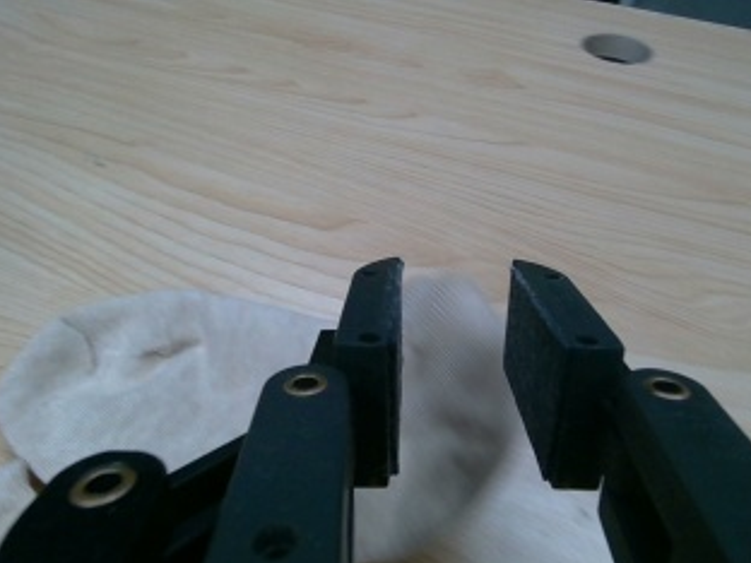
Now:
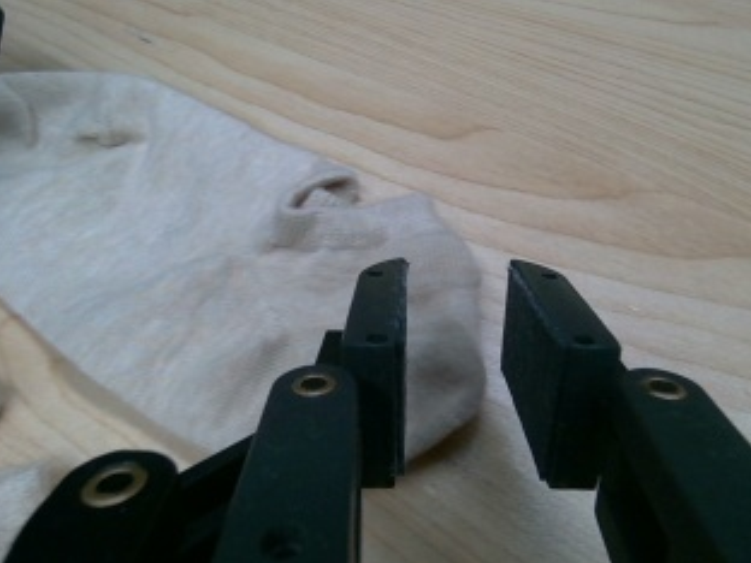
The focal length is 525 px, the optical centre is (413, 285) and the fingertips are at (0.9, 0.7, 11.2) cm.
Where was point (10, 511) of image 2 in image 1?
[2, 490]
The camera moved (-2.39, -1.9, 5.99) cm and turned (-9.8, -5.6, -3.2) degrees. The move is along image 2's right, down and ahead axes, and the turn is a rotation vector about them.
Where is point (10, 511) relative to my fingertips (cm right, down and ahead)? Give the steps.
In image 1: (2, 490)
Lens distortion: small
Without the rotation = (2, 490) rotated by (9.8, 5.6, 3.2) degrees = (88, 363)
Parallax in y = 363 - 511 = -148 px
Pixels from centre = 363 - 285 = 78 px
Depth = (focal length × move down - pixels from centre × move ahead) / parallax = (525 × (-1.9) - 78 × 5.99) / (-148) = (-997.5 - 467.22) / (-148) = -1464.72 / (-148) = 9.9 cm
Right of the camera = (x - centre x) × depth / focal length = (10 - 413) × 9.9 / 525 = -7.6 cm
Down from the camera = (y - centre y) × depth / focal length = (511 - 285) × 9.9 / 525 = 4.3 cm
Offset = (right, down, depth) - fingertips = (-7.6, 4.3, 9.9) - (0.9, 0.7, 11.2) = (-8.5, 3.6, -1.3) cm
Between the fingers? no
